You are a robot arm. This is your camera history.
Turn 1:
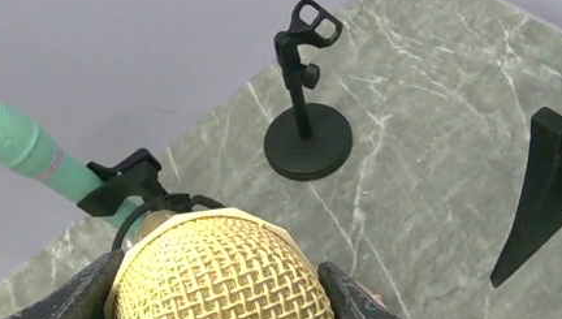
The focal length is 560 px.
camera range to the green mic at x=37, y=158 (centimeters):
45.2
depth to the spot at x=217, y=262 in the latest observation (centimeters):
11.3
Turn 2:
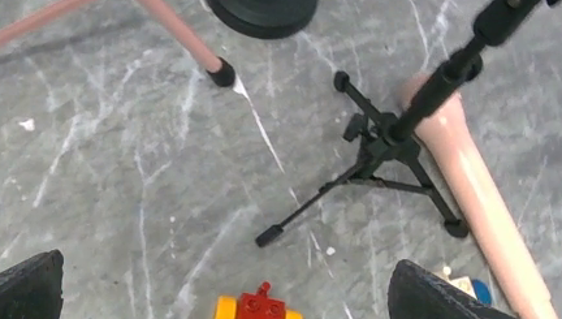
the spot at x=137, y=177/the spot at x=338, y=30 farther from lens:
spot at x=338, y=30
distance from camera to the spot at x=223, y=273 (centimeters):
42.1
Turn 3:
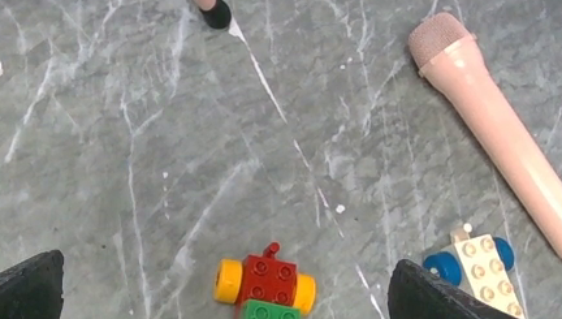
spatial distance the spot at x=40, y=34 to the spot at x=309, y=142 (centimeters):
20.8
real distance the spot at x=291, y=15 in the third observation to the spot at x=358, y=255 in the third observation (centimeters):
20.3
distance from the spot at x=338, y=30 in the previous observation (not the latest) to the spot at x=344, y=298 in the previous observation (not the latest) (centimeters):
26.0
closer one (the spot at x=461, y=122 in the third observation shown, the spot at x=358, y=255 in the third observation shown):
spot at x=358, y=255 in the third observation shown
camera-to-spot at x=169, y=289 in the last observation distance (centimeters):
35.2
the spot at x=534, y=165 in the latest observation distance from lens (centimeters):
44.0
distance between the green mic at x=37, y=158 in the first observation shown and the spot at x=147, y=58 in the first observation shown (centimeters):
27.6
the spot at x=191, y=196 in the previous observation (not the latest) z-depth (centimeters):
44.2
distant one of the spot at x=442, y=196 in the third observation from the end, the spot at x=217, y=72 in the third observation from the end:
spot at x=217, y=72 in the third observation from the end
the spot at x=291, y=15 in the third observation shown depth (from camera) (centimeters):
47.0
